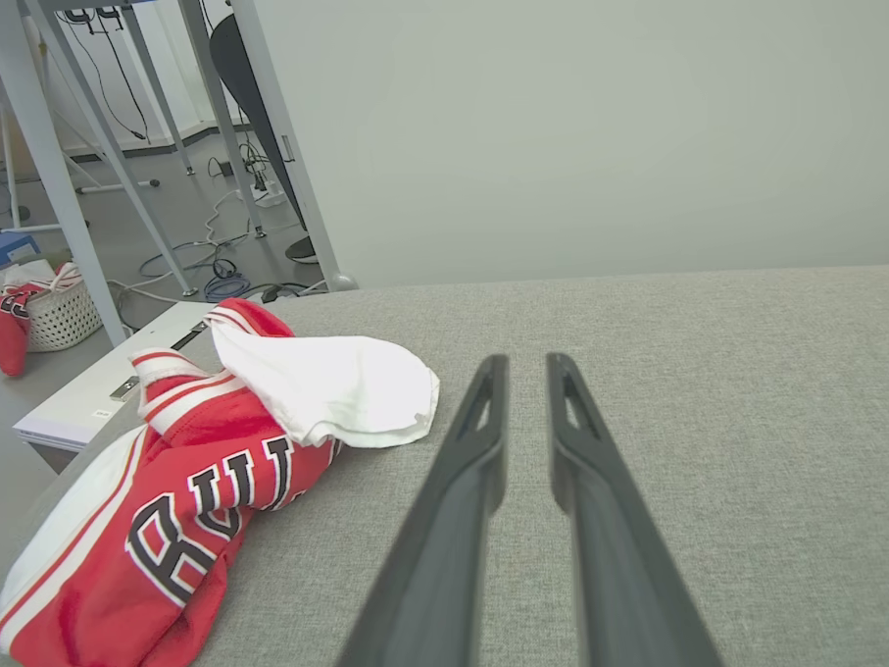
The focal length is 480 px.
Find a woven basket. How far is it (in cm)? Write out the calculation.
Location: (63, 314)
Edge pixels: (48, 291), (68, 347)
Size in pixels = sqrt((68 - 48)^2 + (347 - 291)^2) = 59 px
Actual size ≈ 13.9 cm
Depth = focal length * actual size / size in pixels = 480 * 13.9 / 59 = 113.1 cm
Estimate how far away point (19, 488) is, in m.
0.785
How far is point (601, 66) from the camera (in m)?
0.543
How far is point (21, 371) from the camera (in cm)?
104.3
